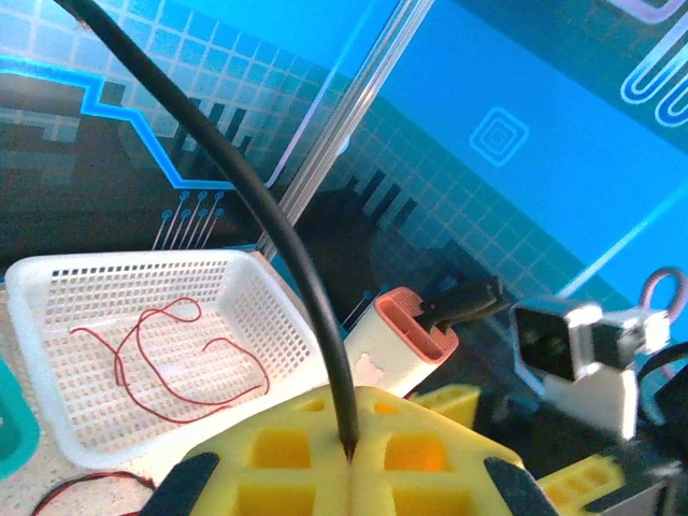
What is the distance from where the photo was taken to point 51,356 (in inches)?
19.71

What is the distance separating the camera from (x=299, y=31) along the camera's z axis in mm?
614

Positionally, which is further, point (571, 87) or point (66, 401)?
point (571, 87)

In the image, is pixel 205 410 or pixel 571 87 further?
pixel 571 87

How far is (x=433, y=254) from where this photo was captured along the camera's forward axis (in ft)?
2.514

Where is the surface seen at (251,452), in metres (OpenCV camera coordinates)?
(-0.015, 0.031, 0.065)

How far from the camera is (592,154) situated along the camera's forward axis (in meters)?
0.606

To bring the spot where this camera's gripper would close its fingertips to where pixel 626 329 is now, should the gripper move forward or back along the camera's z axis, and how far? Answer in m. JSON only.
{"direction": "forward", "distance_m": 0.113}

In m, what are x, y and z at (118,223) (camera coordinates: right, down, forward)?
(-0.347, -0.053, 0.640)

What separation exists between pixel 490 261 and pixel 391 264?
189 millimetres

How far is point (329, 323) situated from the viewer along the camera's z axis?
0.066m

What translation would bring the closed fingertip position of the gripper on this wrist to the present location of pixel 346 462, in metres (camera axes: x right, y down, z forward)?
(-0.001, -0.004, -0.031)

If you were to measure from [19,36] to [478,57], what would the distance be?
60.8cm

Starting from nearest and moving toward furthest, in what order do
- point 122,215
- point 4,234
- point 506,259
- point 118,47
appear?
point 118,47 → point 4,234 → point 122,215 → point 506,259

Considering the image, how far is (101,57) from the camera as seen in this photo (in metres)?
0.459

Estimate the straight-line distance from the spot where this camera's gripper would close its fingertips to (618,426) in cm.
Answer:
19.3

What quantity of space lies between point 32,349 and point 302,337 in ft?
1.107

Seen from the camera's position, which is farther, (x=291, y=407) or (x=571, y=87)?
(x=571, y=87)

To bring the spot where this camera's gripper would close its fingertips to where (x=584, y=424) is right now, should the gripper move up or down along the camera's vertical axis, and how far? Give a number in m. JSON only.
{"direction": "down", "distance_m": 0.057}

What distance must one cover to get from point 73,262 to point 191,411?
0.780 feet

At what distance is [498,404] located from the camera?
0.267 meters

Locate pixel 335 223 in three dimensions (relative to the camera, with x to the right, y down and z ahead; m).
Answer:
(-0.017, -0.072, 0.876)

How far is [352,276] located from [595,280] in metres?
0.437

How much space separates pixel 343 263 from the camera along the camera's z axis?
2.886ft

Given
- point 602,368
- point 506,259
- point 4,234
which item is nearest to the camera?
point 602,368

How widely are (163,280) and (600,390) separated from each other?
56.1 cm

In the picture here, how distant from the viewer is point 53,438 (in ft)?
1.458
